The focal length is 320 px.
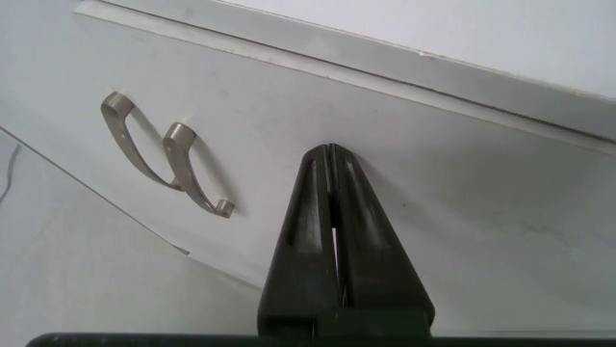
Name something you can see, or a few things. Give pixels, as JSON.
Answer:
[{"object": "handles", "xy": [182, 162]}]

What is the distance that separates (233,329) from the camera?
81.4 centimetres
